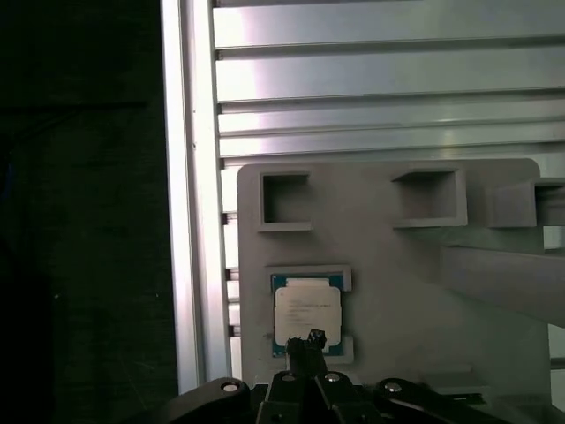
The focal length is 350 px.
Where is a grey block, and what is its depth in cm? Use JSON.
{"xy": [516, 200], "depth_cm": 21.9}
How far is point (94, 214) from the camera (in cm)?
108.2
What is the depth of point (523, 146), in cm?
25.7
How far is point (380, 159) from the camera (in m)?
0.255
